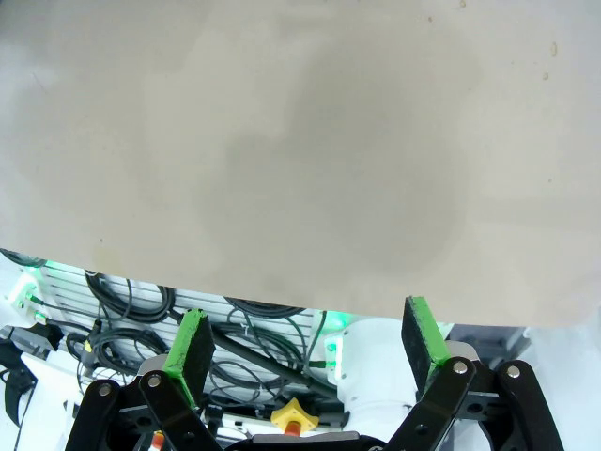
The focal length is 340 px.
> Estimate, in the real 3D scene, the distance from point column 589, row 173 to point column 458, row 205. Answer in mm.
About 134 mm
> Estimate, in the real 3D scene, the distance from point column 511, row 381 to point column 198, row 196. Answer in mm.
About 255 mm
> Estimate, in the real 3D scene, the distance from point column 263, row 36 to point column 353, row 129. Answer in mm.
About 89 mm
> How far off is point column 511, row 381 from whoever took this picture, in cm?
About 7.8 cm
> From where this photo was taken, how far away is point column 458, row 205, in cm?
About 25.4 cm
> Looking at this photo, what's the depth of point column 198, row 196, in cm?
About 27.4 cm
